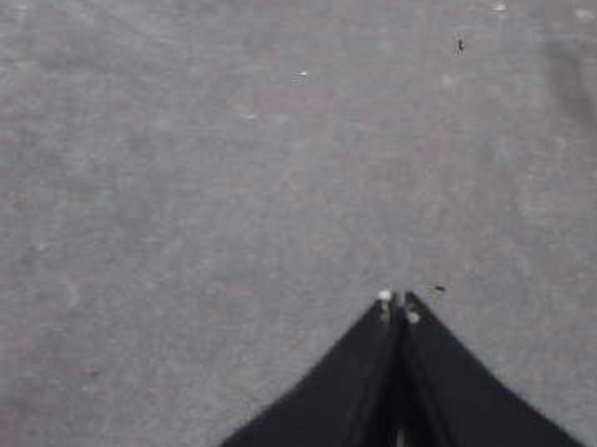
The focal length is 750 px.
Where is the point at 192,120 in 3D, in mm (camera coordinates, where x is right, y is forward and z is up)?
(-56, 410, 55)

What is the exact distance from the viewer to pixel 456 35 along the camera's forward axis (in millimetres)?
504

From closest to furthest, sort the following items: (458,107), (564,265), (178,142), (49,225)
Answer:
1. (564,265)
2. (49,225)
3. (178,142)
4. (458,107)

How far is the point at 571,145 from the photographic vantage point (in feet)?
1.284

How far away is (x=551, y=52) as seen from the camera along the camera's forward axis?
484 millimetres

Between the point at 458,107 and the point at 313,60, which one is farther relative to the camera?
the point at 313,60

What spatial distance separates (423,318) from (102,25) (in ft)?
1.441

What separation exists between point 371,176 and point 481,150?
6.5 cm

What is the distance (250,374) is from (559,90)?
276 millimetres

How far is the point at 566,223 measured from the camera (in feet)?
1.106

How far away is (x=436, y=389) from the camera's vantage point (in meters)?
0.095

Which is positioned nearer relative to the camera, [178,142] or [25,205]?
[25,205]

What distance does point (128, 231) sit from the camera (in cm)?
33.6

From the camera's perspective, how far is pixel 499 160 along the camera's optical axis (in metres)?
0.380

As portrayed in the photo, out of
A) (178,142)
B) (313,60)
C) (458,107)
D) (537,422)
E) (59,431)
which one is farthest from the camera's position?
(313,60)

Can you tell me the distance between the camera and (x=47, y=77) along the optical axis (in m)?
0.447

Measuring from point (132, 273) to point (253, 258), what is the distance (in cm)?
4.8

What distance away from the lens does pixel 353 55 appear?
47.4 cm

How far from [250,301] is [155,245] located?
0.054m

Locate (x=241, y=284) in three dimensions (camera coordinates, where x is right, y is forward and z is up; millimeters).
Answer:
(-22, 310, -24)

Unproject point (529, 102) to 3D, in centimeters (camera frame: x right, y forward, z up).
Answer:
(13.5, 42.9, 7.1)

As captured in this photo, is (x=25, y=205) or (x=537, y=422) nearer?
(x=537, y=422)

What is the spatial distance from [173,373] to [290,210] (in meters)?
0.100
